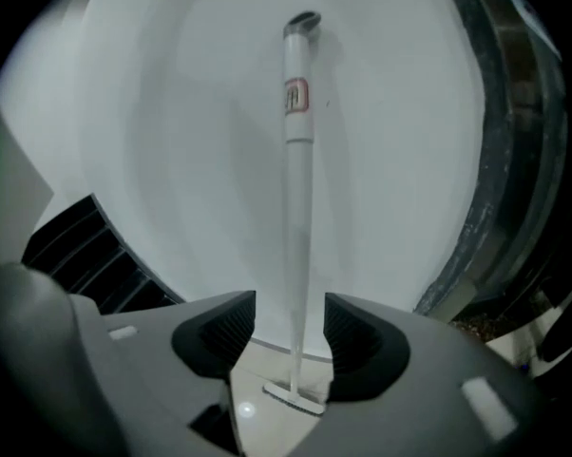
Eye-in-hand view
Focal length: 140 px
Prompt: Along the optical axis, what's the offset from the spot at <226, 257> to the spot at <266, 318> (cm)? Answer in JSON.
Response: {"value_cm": 8.2}

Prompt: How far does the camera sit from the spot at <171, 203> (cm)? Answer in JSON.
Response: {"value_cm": 24.8}

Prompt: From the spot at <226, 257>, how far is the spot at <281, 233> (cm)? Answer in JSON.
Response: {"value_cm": 13.8}

